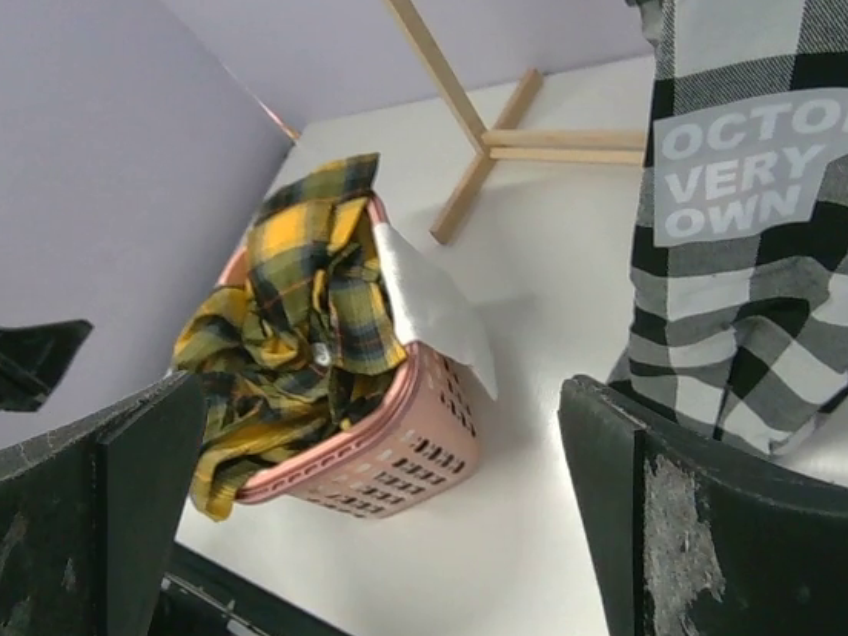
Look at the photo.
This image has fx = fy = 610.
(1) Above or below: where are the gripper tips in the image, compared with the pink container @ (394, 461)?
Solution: The gripper tips appear above the pink container @ (394, 461) in the image.
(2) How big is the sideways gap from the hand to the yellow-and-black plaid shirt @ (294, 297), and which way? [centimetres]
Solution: It comes to 10.0 centimetres to the left.
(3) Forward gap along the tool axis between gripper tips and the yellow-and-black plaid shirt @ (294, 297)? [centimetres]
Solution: Approximately 28.2 centimetres.
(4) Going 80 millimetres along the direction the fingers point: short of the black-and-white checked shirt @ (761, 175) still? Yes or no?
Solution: Yes
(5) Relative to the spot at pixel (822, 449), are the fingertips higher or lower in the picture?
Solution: The fingertips are higher in the picture.
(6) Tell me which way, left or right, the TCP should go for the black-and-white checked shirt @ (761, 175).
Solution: Right.
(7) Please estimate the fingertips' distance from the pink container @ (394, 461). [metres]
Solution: It's 0.342 metres.
